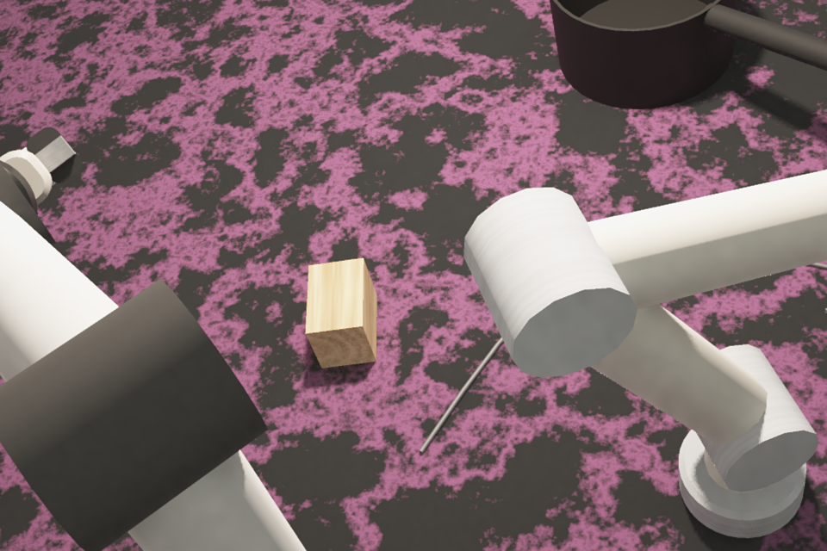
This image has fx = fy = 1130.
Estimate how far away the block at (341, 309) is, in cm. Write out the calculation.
Physical size ≈ 8.5 cm
Edge pixels: (341, 261), (341, 365)
Size in pixels = 365 - 261 = 104 px
Depth = focal length × physical size / size in pixels = 1130 × 8.5 / 104 = 92.4 cm
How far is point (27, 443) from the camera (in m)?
0.351
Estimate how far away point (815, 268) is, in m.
0.894
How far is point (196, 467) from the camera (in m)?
0.375
